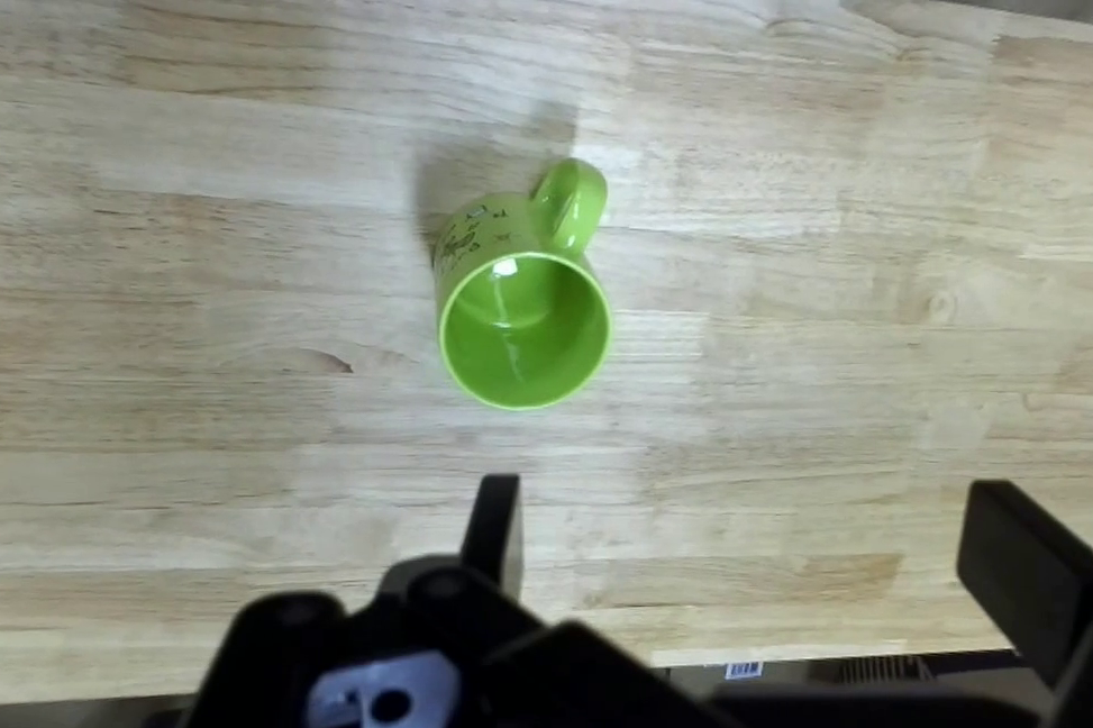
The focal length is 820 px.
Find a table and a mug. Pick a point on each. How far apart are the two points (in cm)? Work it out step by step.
Table: at (822, 282), depth ≈ 52.6 cm
Mug: at (521, 302), depth ≈ 48.0 cm
Offset in the image plane ≈ 18.9 cm
Depth offset = 52.6 − 48.0 = 4.6 cm
Total distance = √(offset in the image plane² + depth offset²) = √(18.9² + 4.6²) = 19.5 cm
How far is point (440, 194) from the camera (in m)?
0.452
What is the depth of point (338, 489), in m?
0.541
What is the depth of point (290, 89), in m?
0.412
